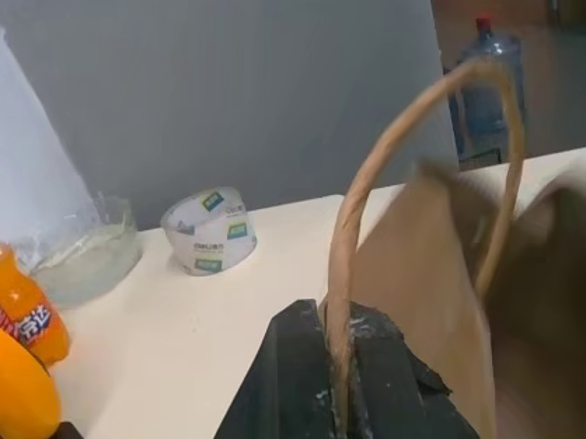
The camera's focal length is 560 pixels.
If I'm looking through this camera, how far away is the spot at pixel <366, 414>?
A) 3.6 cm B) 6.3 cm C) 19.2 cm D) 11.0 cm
B)
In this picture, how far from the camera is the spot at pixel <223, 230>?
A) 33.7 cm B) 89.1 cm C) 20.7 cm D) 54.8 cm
D)
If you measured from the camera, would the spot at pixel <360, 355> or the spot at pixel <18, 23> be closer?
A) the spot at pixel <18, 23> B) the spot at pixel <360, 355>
B)
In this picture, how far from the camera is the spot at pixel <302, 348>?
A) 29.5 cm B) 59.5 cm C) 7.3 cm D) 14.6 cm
C)
